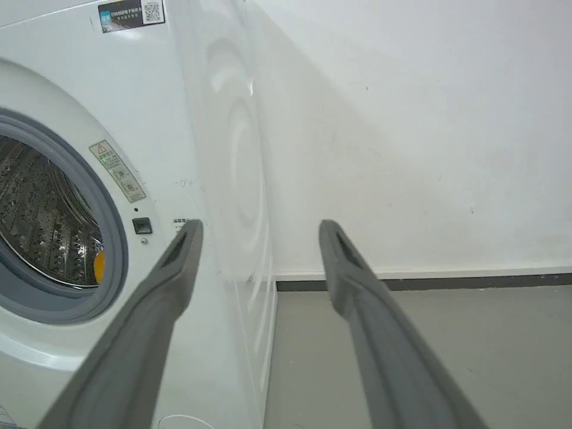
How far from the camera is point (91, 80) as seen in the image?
0.277 m

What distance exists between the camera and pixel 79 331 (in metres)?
0.443

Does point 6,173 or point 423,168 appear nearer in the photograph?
point 6,173

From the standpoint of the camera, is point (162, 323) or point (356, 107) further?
point (356, 107)

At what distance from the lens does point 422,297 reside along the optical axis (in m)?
0.912

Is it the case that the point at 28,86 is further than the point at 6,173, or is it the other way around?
the point at 6,173

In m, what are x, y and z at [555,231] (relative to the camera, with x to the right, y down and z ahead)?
(0.741, 0.047, 0.862)

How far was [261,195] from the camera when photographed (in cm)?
75.0

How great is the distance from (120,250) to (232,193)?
0.570 ft

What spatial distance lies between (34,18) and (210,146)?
215 millimetres

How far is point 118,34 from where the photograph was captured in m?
0.260

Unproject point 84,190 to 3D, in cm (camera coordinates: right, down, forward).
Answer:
(-25.0, -3.0, 33.8)

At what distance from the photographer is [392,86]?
2.427 feet

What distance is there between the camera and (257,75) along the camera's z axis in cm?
73.6

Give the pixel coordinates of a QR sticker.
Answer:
(131, 13)

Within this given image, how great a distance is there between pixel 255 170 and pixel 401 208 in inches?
17.49

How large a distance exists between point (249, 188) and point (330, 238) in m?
0.488

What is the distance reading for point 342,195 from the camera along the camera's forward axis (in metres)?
0.846
